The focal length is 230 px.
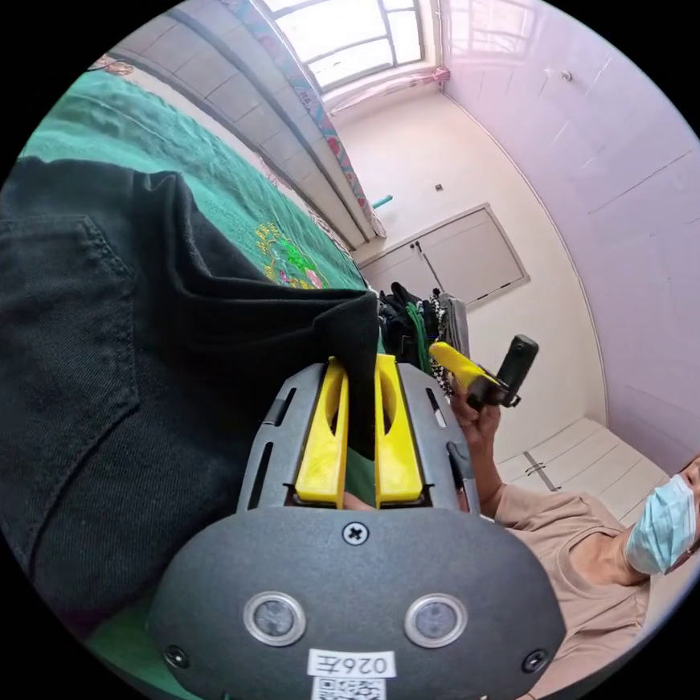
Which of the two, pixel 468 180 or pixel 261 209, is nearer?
pixel 261 209

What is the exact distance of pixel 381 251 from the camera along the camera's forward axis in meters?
3.302

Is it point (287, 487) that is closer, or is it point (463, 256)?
point (287, 487)

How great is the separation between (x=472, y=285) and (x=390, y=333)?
2.689m

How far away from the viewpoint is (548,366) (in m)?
2.868

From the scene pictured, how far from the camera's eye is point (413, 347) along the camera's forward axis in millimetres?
1071

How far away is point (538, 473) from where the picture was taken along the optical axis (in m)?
2.570

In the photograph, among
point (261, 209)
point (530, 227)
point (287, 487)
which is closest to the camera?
point (287, 487)

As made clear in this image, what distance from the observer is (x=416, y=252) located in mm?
3186

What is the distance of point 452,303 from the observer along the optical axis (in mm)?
1025

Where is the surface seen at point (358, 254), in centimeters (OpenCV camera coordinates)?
(12.8, -150.1, 337.8)

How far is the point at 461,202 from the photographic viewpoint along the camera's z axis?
2897mm

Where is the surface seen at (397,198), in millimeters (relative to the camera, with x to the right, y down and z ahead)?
(732, -2453, 3133)

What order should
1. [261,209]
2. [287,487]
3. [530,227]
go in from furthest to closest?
[530,227]
[261,209]
[287,487]

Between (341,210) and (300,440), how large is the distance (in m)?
2.764

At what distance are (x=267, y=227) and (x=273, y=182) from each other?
467 millimetres

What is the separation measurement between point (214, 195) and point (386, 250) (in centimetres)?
329.6

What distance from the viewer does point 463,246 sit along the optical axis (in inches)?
118.00

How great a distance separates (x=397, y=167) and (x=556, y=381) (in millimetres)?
4536

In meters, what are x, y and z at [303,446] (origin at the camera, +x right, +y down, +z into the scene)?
(-0.017, 0.033, 0.074)

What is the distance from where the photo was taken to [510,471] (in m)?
2.997

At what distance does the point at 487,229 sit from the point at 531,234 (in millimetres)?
802
